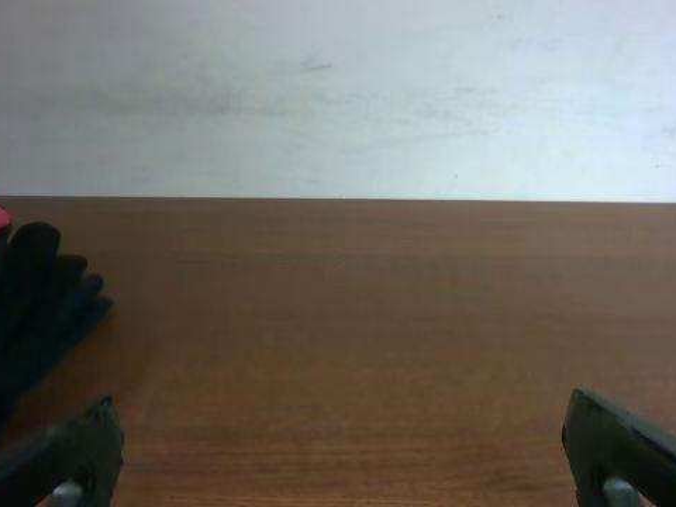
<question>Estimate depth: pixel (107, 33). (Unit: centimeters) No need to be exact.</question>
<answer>about 54 centimetres</answer>
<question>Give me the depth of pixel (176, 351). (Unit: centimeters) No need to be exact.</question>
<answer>about 36 centimetres</answer>
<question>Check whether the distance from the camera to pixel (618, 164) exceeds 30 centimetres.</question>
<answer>yes</answer>
